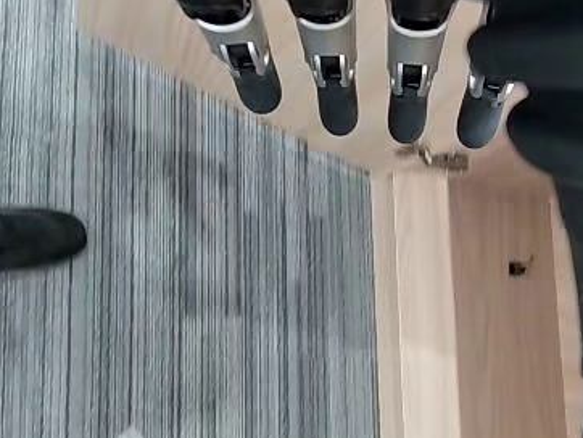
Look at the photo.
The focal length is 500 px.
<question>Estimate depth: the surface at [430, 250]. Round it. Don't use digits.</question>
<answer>Seventy-three centimetres.</answer>
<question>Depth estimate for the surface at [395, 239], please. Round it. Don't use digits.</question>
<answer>Seventy-one centimetres.</answer>
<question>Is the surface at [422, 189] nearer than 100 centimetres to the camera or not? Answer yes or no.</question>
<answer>Yes.</answer>
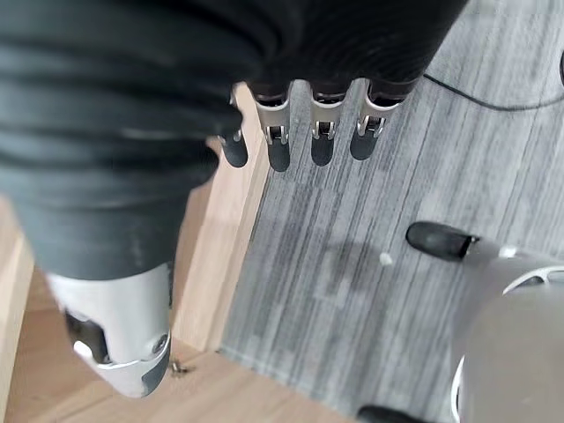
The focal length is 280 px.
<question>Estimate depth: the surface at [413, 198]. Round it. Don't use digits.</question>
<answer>Fifty-nine centimetres.</answer>
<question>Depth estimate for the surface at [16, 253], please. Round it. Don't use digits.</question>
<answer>Twenty-seven centimetres.</answer>
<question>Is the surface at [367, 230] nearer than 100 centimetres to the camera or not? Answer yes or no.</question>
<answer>Yes.</answer>
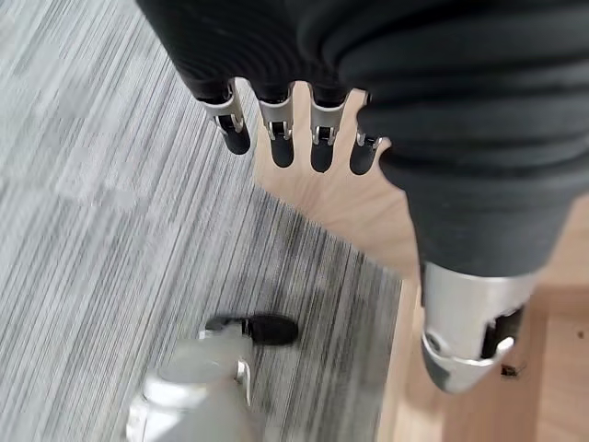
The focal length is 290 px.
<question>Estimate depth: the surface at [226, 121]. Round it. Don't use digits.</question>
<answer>Fifteen centimetres.</answer>
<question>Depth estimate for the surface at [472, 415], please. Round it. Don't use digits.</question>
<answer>Sixty-one centimetres.</answer>
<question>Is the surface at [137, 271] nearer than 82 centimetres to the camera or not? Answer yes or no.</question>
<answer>Yes.</answer>
